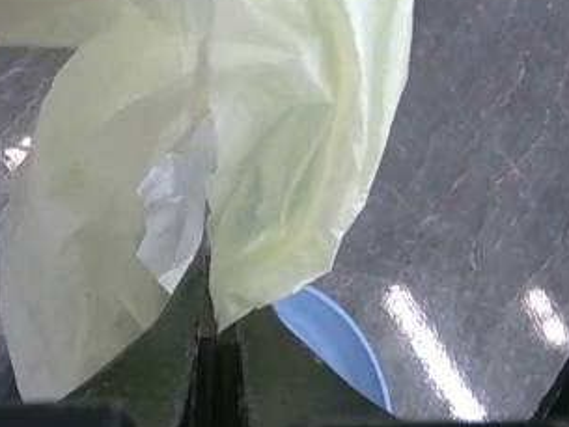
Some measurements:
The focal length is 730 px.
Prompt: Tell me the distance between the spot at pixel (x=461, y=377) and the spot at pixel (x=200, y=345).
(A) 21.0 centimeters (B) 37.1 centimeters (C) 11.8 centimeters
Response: B

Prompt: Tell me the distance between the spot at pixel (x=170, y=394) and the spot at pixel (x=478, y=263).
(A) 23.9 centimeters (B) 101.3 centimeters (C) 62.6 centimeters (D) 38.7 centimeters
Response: D

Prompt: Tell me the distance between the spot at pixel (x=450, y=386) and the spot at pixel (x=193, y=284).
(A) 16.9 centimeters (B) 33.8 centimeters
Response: B

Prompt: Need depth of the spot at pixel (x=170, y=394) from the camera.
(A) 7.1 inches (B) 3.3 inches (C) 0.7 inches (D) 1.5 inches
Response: B

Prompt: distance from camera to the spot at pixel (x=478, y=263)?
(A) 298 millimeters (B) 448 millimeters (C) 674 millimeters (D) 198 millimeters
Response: B

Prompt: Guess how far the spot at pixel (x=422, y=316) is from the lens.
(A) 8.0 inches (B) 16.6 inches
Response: B

